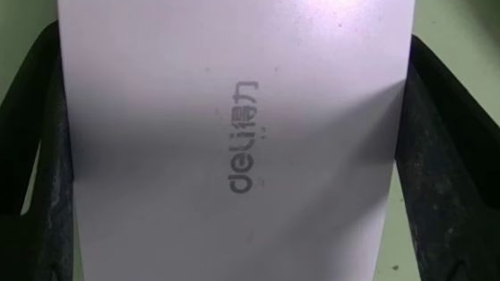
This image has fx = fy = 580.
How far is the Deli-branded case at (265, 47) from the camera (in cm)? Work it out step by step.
Physical size ≈ 6.2 cm
Opposite edges: (61, 47), (409, 47)
Apparent size = 409 - 61 = 348 px
Distance from the camera = focal length * physical size / apparent size = 580 * 6.2 / 348 = 10.3 cm
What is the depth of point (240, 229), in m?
0.115
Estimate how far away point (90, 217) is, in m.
0.113
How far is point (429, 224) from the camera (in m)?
0.099
